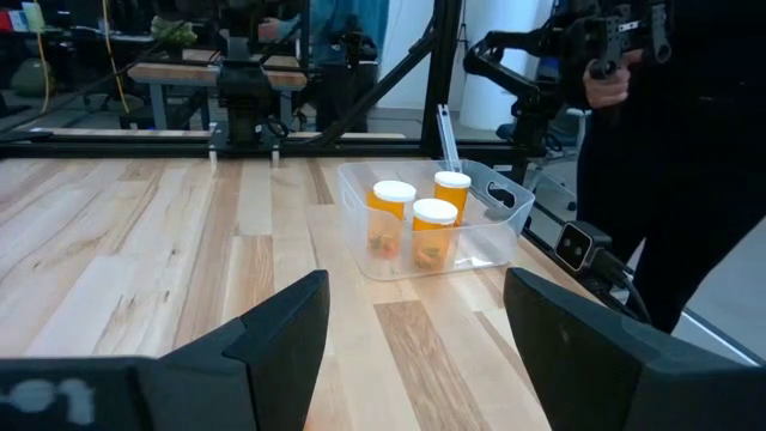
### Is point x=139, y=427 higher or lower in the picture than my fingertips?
lower

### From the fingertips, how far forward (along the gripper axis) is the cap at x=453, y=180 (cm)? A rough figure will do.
33 cm

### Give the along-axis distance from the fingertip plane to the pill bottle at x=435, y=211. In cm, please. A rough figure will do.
28 cm

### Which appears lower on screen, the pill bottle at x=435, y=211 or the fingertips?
the fingertips

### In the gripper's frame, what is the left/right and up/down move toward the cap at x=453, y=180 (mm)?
right 64 mm and down 52 mm

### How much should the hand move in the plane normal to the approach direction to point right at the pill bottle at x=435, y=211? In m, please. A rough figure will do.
right 0.04 m and down 0.07 m

